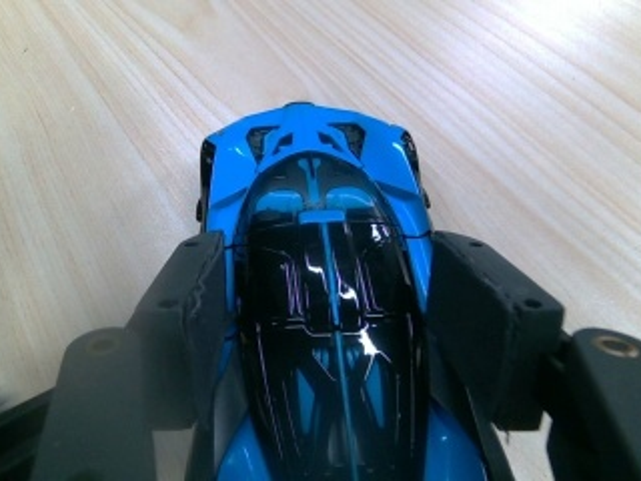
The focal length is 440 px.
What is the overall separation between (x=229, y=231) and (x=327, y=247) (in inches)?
1.07

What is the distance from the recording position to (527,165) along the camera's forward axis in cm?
16.9

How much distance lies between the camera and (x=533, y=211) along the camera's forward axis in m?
0.158

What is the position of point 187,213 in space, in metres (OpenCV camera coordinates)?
(-0.047, -0.009, 0.149)

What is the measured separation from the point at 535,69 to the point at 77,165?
19.6 cm

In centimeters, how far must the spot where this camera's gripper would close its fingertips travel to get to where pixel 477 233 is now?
6.6

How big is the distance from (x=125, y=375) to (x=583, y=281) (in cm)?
14.2

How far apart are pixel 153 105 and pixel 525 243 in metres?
0.151

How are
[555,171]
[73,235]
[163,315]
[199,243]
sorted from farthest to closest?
[555,171] → [73,235] → [199,243] → [163,315]

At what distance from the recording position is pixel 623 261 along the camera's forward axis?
0.150m

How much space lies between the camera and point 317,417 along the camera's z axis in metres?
0.077

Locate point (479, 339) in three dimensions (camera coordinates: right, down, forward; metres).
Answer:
(0.027, 0.017, 0.076)

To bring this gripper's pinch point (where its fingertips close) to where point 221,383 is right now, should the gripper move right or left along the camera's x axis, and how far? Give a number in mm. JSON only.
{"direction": "left", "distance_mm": 20}

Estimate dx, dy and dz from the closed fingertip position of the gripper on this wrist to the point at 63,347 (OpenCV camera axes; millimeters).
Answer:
(-77, 25, 10)

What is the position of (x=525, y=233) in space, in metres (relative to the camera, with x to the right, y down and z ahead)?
(0.070, -0.002, 0.154)

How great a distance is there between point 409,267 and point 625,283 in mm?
93

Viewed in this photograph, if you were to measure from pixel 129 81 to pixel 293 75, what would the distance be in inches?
2.78

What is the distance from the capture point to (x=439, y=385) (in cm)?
8.4

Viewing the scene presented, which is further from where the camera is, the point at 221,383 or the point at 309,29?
the point at 309,29

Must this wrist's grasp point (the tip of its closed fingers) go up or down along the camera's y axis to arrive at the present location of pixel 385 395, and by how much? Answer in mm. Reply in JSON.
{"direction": "down", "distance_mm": 22}

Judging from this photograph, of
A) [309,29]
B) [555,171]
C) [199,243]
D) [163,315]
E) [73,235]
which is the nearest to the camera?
[163,315]

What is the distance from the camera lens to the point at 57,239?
0.460ft

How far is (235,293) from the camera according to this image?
93mm

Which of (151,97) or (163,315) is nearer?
(163,315)

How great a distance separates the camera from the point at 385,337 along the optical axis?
8.4 centimetres

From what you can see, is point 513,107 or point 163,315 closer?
point 163,315

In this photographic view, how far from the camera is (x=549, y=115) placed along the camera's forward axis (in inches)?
7.24
